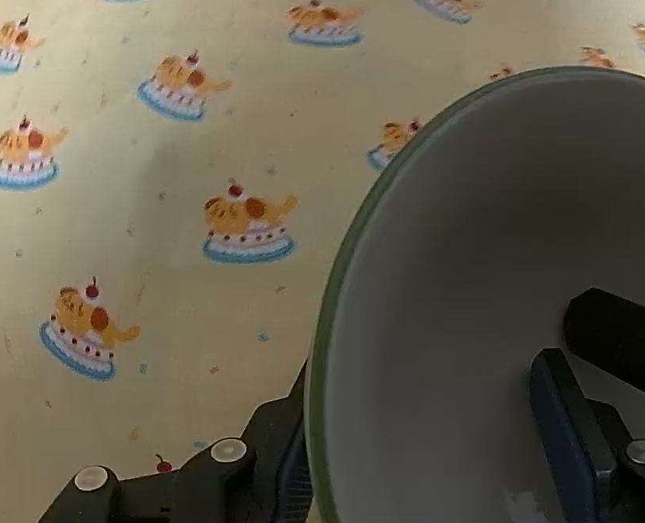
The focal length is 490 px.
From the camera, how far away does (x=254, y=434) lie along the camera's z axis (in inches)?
3.50

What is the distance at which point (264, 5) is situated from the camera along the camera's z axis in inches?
9.19

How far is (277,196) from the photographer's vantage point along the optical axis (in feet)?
0.672

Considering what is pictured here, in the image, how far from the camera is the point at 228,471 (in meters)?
0.077

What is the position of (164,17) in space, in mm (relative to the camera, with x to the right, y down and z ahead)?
(-90, -124, 223)

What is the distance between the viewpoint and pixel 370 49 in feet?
0.768

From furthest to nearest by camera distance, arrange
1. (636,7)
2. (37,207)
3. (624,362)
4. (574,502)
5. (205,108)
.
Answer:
(636,7), (205,108), (37,207), (624,362), (574,502)

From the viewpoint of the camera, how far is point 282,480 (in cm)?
7.7

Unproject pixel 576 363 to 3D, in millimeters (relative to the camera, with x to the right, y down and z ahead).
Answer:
(66, 29, 114)

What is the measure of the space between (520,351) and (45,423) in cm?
17.8

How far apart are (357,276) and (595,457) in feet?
0.177

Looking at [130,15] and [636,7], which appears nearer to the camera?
[130,15]

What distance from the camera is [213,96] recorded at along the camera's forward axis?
0.214 meters

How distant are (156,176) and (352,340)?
16.3cm

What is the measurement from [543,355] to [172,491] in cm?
8.8

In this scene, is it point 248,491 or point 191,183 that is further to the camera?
point 191,183

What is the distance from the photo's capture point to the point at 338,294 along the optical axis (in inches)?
2.44

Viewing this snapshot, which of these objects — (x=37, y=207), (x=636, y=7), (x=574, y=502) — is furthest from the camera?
(x=636, y=7)

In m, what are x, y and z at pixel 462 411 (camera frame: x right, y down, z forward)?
(0.031, 0.036, 0.106)

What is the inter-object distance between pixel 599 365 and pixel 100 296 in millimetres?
179

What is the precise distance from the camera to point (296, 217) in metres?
0.204

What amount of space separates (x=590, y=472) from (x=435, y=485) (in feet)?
0.123

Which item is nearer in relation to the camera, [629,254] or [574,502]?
[574,502]
